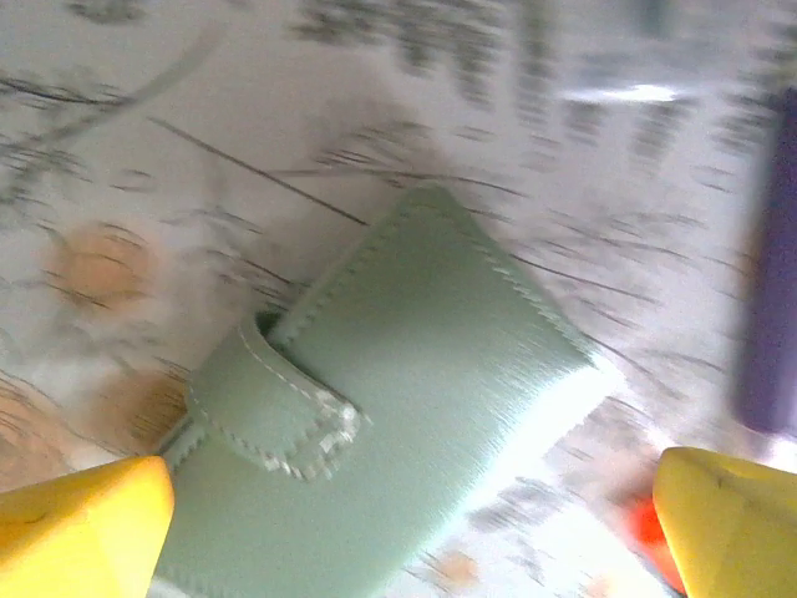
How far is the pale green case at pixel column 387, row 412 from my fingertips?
The pale green case at pixel column 387, row 412 is 0.018 m away.
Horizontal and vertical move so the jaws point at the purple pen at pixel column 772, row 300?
Go 0.095 m to the right and 0.016 m up.
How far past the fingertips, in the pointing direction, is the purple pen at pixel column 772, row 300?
Estimated 0.044 m.
